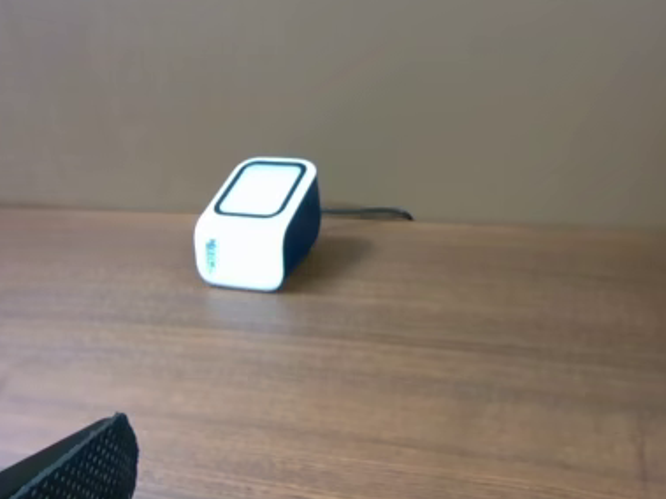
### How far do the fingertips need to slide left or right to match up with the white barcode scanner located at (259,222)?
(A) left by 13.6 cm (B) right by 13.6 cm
A

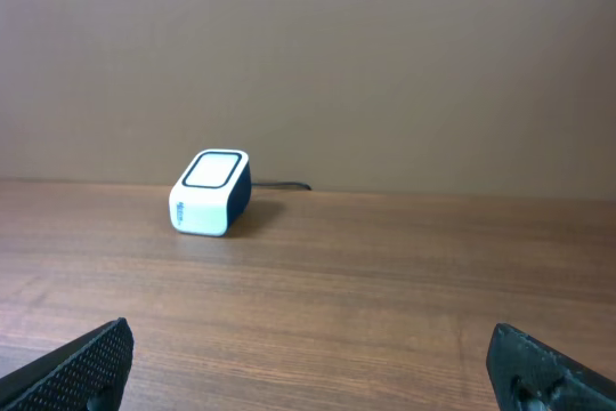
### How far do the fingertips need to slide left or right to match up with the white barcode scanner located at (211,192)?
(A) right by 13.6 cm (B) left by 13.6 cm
B

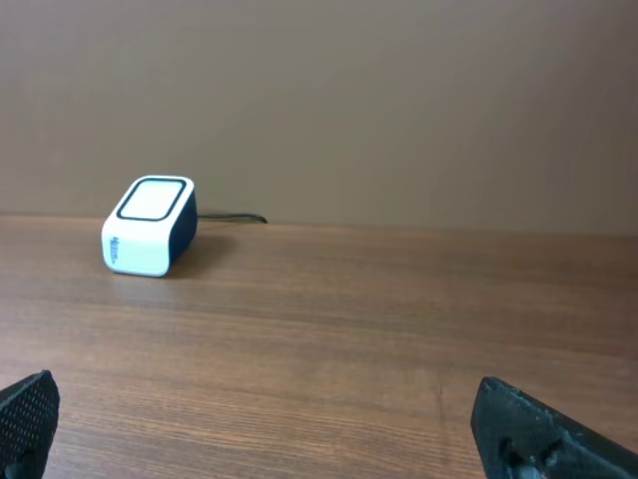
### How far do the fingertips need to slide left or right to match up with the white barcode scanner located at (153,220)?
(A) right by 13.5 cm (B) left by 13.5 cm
B

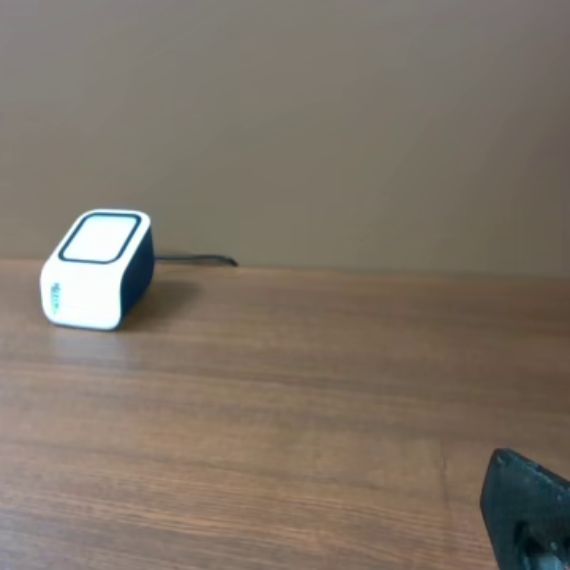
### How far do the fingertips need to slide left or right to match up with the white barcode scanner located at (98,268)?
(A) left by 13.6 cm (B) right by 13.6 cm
A

